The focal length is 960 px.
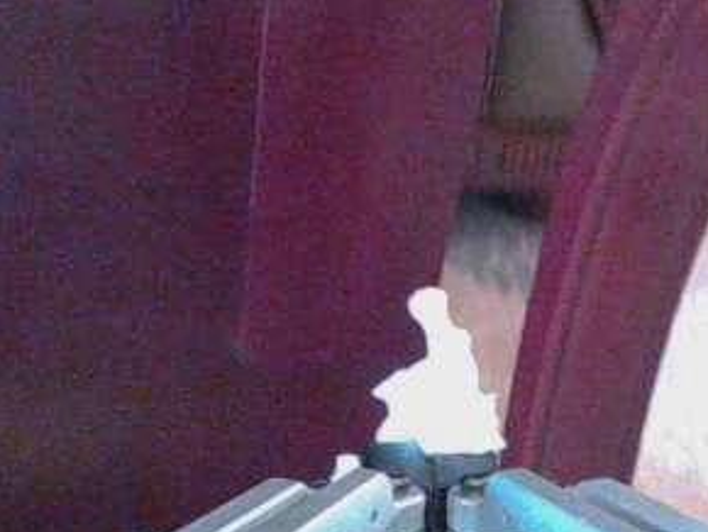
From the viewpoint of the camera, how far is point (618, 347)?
1.419ft

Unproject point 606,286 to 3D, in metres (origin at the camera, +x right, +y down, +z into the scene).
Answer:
(0.110, 0.009, 0.413)

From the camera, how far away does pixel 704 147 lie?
1.235 feet

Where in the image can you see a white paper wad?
(435, 372)

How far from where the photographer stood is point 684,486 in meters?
0.92

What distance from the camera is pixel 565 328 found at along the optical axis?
425 mm

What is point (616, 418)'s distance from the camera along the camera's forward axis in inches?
17.73

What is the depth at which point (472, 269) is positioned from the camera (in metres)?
1.20

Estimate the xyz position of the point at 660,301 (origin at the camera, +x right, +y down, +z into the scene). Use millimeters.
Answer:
(136, 16, 422)

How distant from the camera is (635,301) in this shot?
1.376ft

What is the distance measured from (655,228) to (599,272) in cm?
3.0

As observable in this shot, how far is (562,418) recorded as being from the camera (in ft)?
1.46
